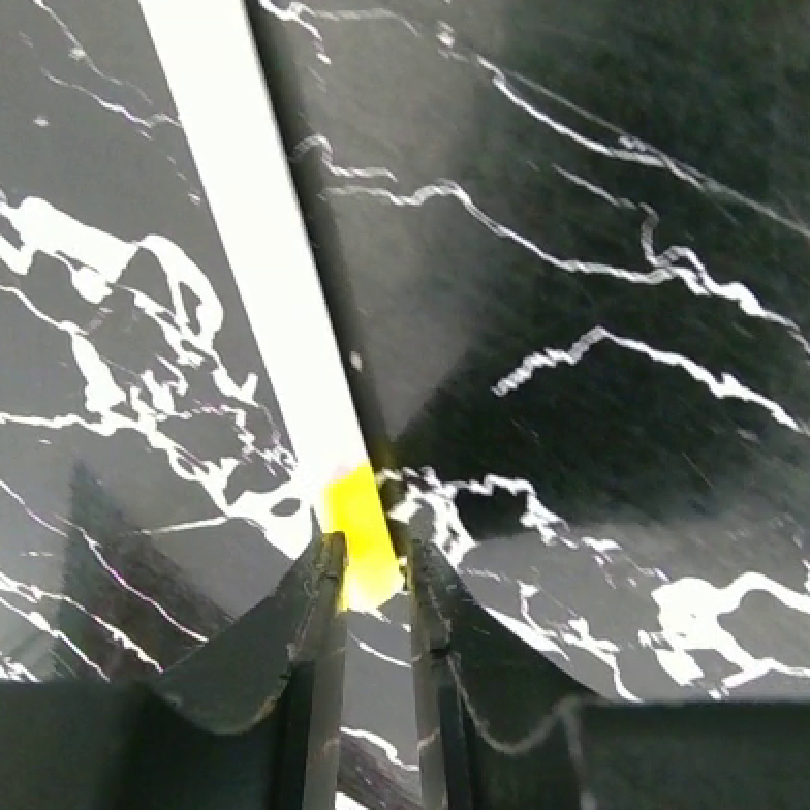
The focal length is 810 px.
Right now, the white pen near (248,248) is 5.8 cm from the gripper tips.
